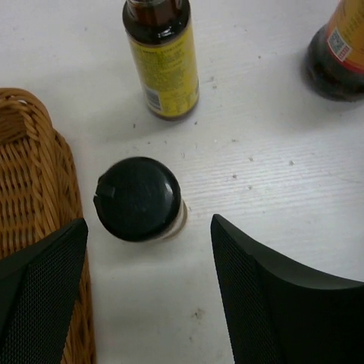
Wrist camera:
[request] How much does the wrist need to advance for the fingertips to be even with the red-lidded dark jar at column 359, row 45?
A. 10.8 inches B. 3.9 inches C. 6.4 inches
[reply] B
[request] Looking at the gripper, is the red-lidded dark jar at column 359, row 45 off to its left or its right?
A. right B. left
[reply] A
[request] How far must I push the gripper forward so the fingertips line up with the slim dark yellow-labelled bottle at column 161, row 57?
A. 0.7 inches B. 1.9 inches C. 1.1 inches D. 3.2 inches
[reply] D
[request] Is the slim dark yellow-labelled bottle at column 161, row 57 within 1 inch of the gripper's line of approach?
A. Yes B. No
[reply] B
